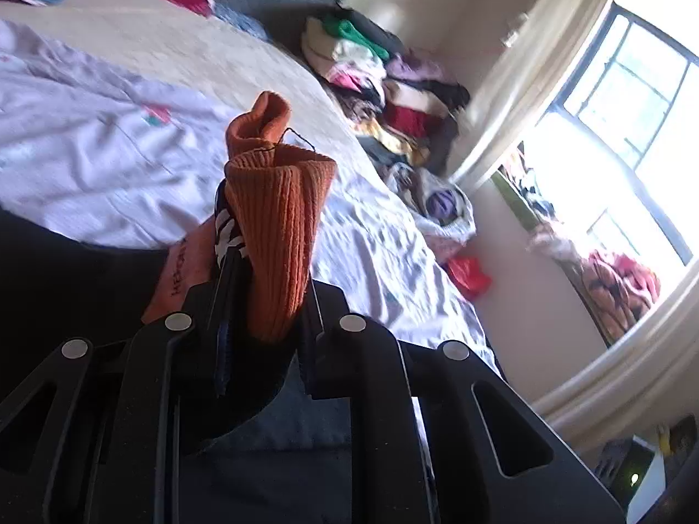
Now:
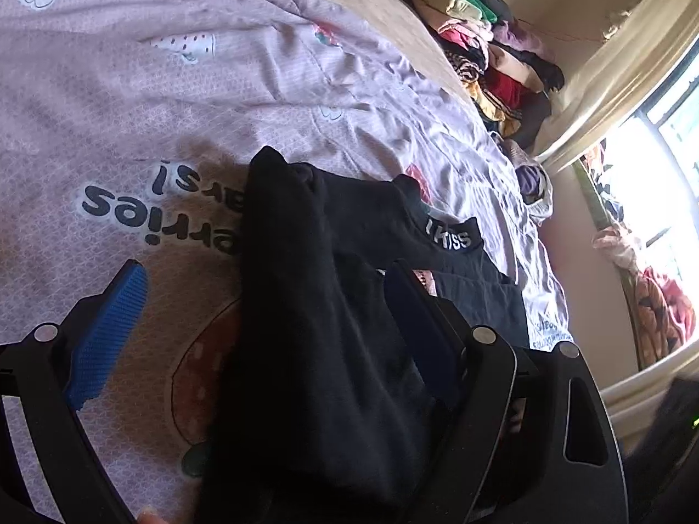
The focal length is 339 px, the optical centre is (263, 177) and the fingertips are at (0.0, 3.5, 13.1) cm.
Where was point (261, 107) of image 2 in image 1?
[61, 198]
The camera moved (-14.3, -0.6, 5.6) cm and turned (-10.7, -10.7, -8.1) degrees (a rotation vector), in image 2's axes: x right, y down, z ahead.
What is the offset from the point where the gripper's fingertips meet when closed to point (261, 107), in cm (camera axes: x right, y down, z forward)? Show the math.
Match in image 1: (61, 198)
Lens distortion: too large to triangulate
Estimated depth ≈ 27.1 cm
Right of the camera = (x - centre x) · depth / focal length = (261 - 263) · 27.1 / 339 = -0.2 cm
Down from the camera = (y - centre y) · depth / focal length = (107 - 177) · 27.1 / 339 = -5.6 cm
From the fingertips = (right, down, depth) - fingertips = (-0.2, -5.6, 27.1) - (0.0, 3.5, 13.1) = (-0.2, -9.1, 14.0) cm
Would closing now pinch that exact spot? no
